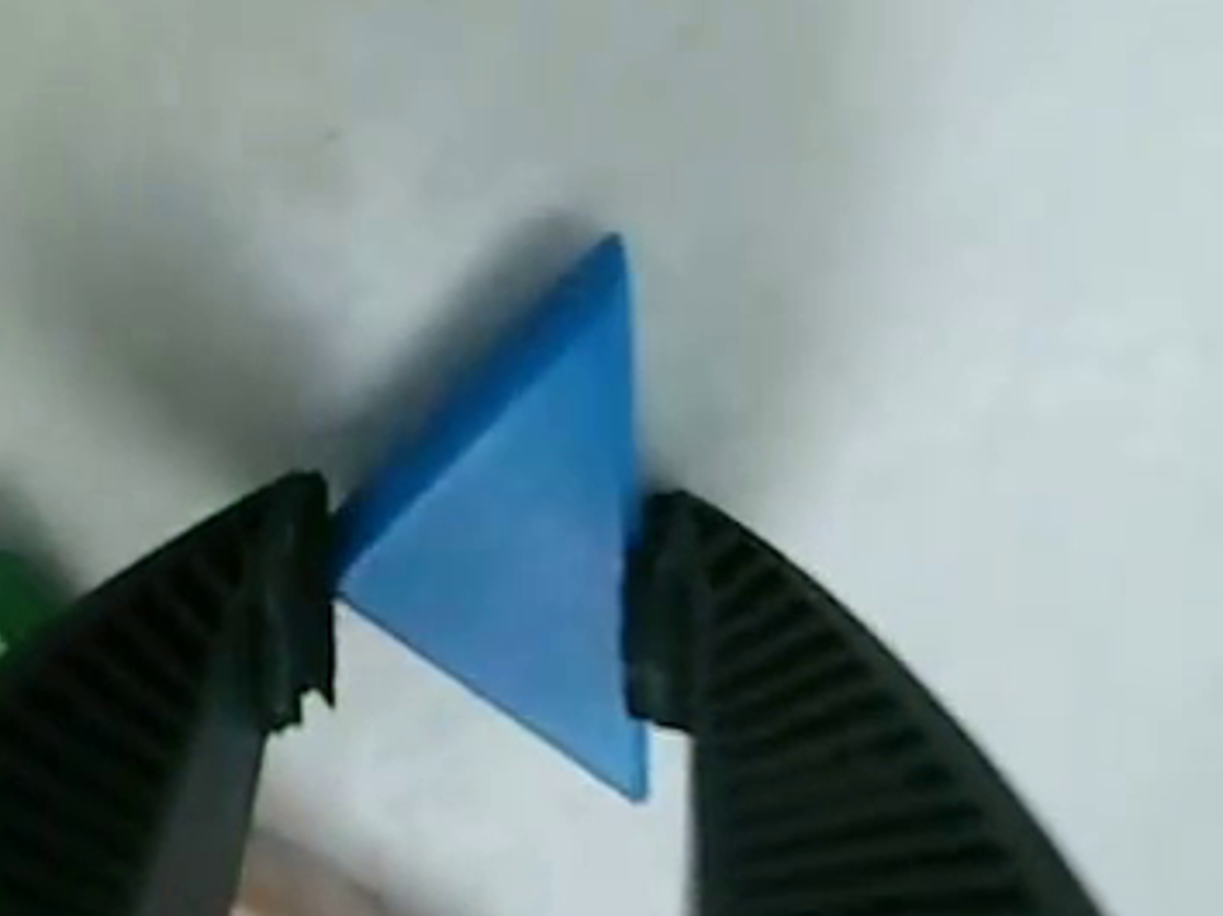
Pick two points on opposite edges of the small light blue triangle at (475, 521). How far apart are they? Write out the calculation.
Real size ~ 2.3 cm
Edge pixels: (335, 525), (636, 518)
Apparent size = sqrt((636 - 335)**2 + (525 - 518)**2) = 301 px
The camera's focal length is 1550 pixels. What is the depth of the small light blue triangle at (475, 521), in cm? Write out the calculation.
Distance = focal length * real size / apparent size = 1550 * 2.3 / 301 = 11.8 cm
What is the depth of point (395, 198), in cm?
11.4
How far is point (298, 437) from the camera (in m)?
0.124
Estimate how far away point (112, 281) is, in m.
0.117
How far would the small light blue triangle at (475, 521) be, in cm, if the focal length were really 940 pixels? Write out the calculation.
Distance = focal length * real size / apparent size = 940 * 2.3 / 301 = 7.2 cm
